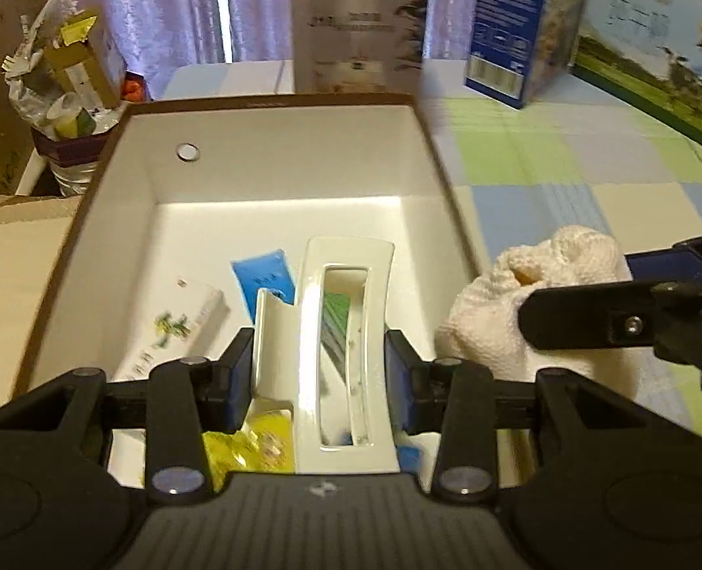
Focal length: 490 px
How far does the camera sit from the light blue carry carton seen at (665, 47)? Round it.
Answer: 20 inches.
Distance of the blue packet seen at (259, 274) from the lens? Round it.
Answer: 16 inches.
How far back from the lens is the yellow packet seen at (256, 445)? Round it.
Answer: 11 inches.
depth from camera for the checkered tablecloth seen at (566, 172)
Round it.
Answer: 20 inches.
